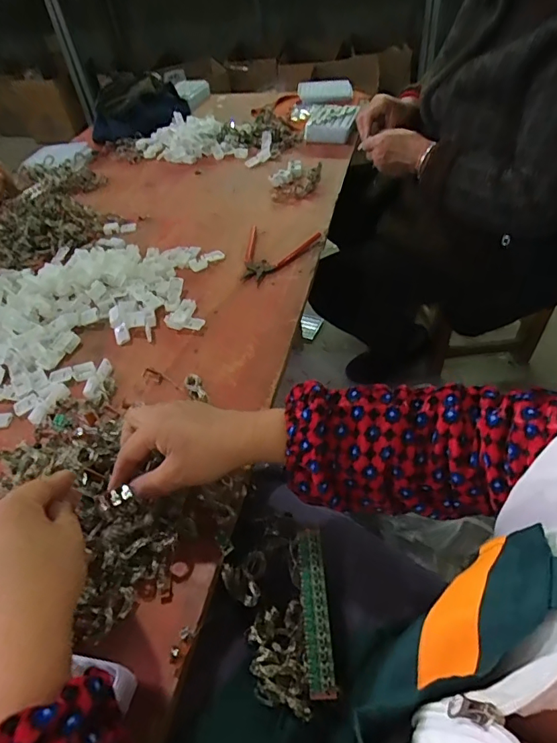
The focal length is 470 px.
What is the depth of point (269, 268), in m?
0.70
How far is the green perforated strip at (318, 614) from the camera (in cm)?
40.0
